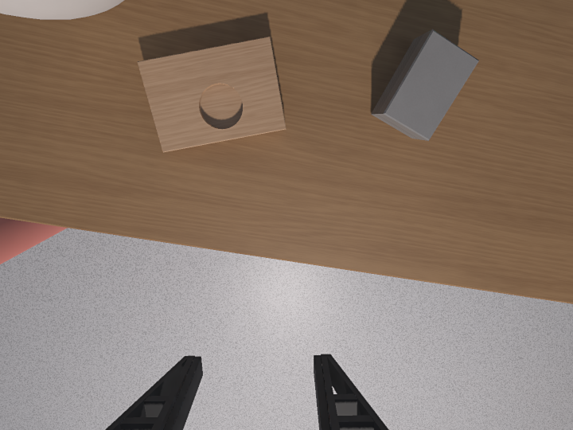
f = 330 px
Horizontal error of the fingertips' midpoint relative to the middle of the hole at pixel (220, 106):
77 mm
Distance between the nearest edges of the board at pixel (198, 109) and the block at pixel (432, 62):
62 mm
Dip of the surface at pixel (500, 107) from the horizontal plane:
0 degrees
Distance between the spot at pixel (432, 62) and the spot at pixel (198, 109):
151 mm
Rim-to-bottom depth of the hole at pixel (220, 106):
5 mm
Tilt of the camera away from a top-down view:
17 degrees
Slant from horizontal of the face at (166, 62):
0 degrees
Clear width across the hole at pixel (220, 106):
29 mm
